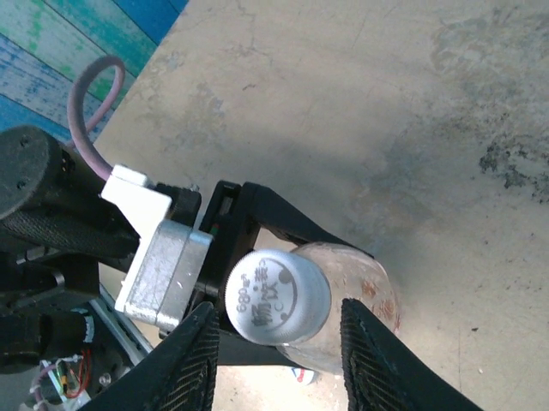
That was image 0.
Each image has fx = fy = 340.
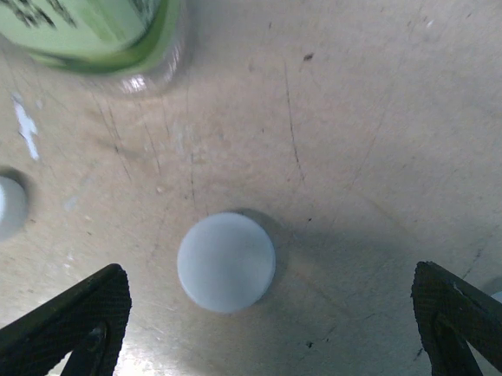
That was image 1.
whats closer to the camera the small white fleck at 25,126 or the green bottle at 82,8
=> Out of the small white fleck at 25,126 and the green bottle at 82,8, closest to the camera is the green bottle.
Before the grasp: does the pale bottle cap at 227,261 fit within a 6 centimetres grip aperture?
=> Yes
